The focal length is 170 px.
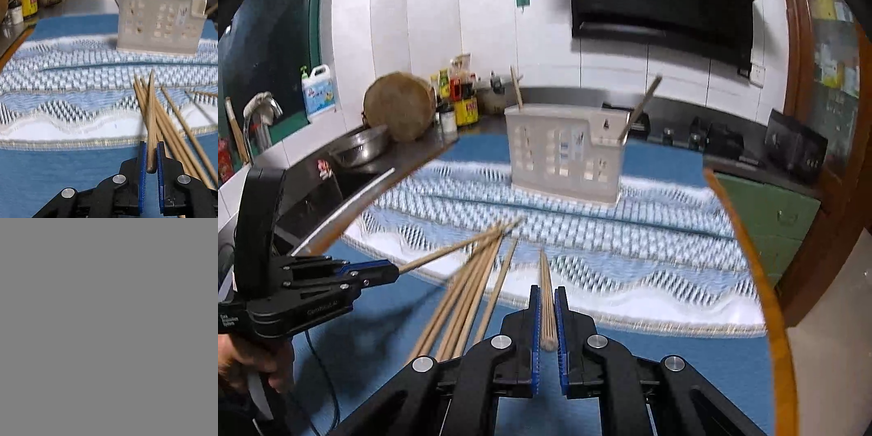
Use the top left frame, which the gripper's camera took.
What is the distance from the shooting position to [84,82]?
0.943ft

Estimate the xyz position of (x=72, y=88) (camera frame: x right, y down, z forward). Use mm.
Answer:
(-63, -34, 277)

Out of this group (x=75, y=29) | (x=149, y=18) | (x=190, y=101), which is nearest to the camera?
(x=190, y=101)

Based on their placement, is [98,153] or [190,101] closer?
[98,153]

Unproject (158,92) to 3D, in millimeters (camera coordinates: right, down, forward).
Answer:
(81, -27, 265)

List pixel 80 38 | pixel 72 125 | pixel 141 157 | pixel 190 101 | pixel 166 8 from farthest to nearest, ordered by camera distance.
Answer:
1. pixel 80 38
2. pixel 166 8
3. pixel 190 101
4. pixel 72 125
5. pixel 141 157

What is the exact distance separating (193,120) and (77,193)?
20.5cm

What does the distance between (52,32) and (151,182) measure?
480 millimetres

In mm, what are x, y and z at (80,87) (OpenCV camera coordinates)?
(-49, -36, 279)

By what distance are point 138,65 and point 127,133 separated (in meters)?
0.160

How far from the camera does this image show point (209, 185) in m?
0.152

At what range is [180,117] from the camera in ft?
0.741

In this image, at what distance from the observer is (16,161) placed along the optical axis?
190 millimetres

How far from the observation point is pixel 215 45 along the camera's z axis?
0.404 meters

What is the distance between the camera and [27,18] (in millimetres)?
701

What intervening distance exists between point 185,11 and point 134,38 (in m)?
0.123

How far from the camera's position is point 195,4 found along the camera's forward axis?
0.292 metres

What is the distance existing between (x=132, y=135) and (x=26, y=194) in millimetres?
159

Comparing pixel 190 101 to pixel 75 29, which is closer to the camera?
pixel 190 101

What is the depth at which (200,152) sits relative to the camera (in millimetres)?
184

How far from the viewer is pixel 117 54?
346mm

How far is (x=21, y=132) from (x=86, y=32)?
34.0 cm

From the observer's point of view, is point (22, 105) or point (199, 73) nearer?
point (22, 105)
